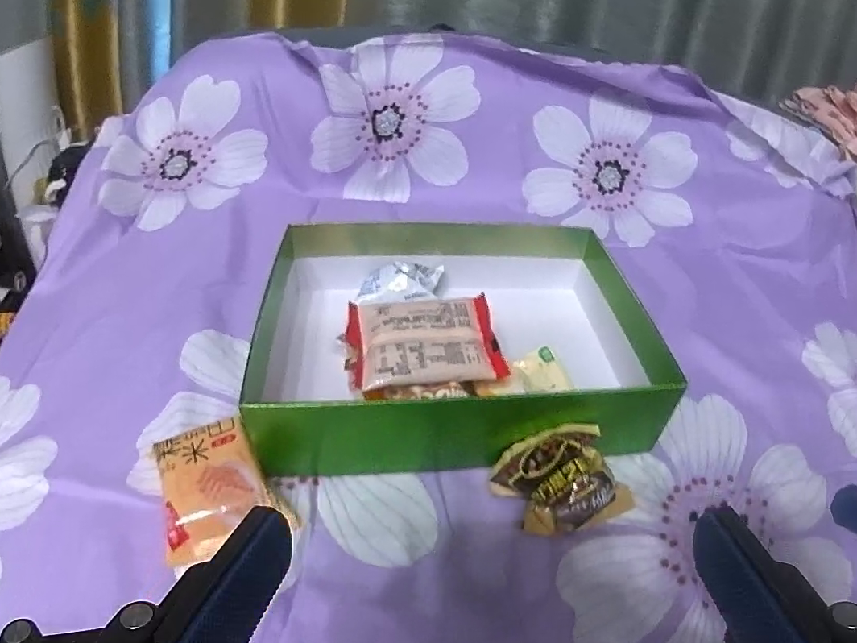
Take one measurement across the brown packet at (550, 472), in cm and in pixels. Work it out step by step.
Real size ~ 6.1 cm
Endpoints: (533, 434), (577, 528)
Size in pixels = sqrt((577 - 533)**2 + (528 - 434)**2) = 104 px
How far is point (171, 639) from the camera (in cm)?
5.7
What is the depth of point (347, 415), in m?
0.256
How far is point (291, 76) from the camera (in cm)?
50.8
